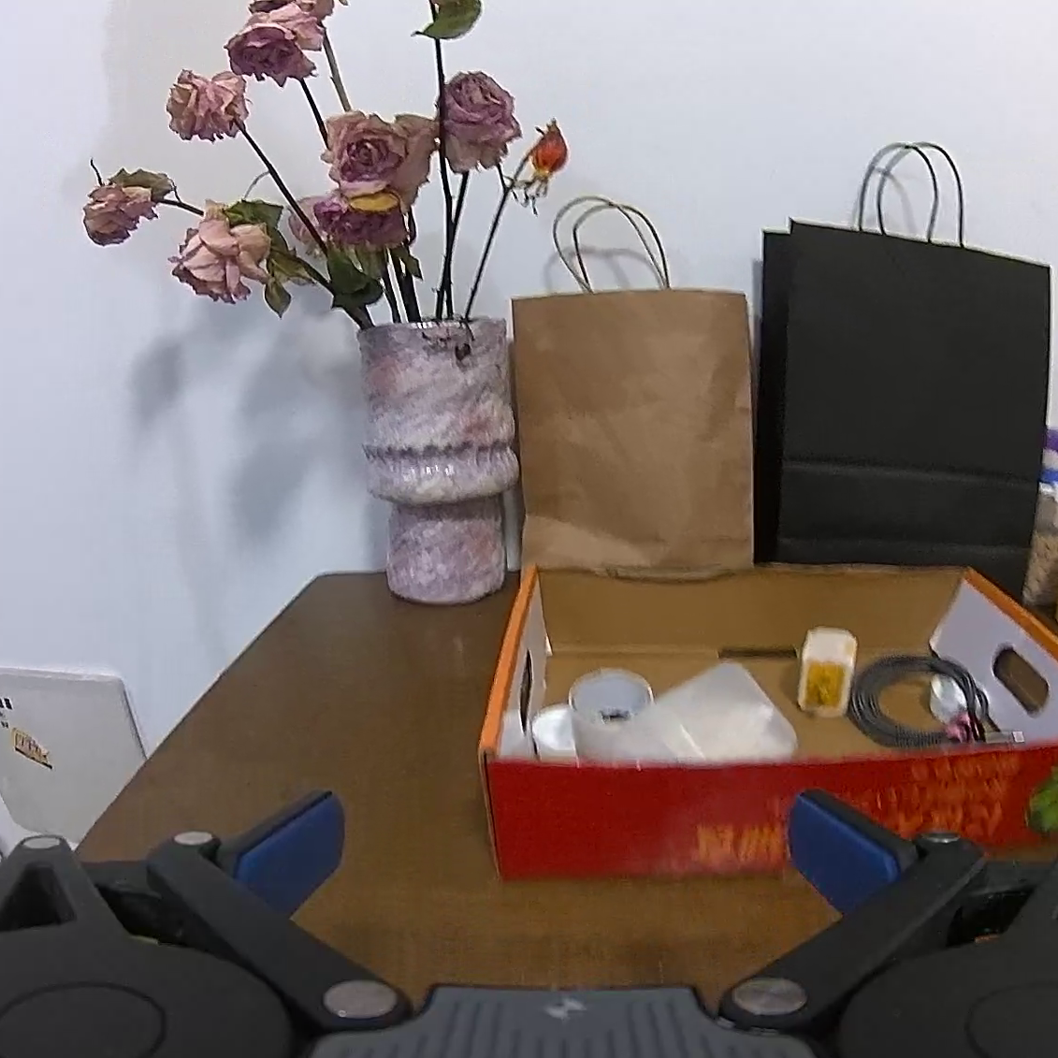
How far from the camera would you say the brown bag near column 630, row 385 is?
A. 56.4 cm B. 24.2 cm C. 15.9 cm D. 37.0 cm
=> A
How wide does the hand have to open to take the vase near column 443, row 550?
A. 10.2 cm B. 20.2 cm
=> A
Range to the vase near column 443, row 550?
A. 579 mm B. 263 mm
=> A
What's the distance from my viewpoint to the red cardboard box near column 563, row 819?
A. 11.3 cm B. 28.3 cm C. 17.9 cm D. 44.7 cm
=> B
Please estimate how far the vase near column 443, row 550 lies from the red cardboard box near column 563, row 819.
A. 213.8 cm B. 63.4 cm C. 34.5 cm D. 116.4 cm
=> C
